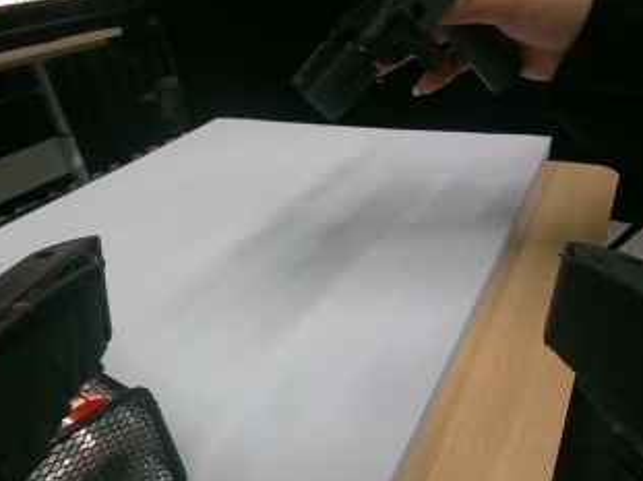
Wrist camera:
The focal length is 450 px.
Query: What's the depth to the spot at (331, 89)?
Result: around 26.1 cm
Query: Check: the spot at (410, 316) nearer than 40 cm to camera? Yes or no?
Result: yes
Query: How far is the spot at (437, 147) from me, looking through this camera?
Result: around 54.5 cm
